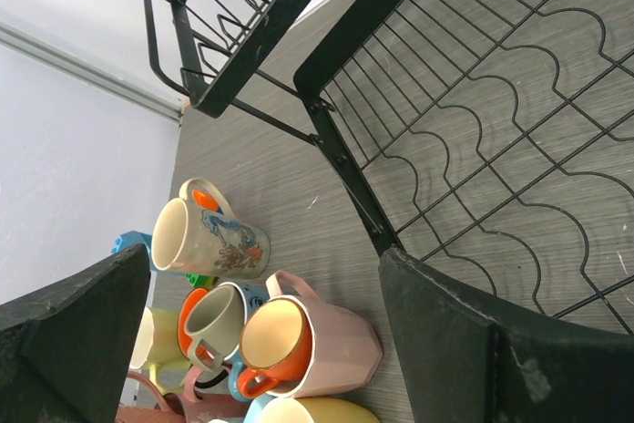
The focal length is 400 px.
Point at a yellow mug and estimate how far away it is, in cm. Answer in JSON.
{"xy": [156, 355], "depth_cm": 51.1}
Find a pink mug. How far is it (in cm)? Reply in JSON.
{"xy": [347, 354], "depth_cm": 33.4}
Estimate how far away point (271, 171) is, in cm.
60.1
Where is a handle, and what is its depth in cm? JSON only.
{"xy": [282, 276], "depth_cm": 39.6}
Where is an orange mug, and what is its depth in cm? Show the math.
Pixel: (277, 336)
Opposite edges: (273, 387), (279, 299)
Size in pixels = sqrt((279 - 273)^2 + (387 - 299)^2) = 88 px
True size ≈ 7.2 cm
Distance = focal length * true size / size in pixels = 400 * 7.2 / 88 = 32.7 cm
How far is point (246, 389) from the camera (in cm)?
32.0
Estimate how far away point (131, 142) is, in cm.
91.0
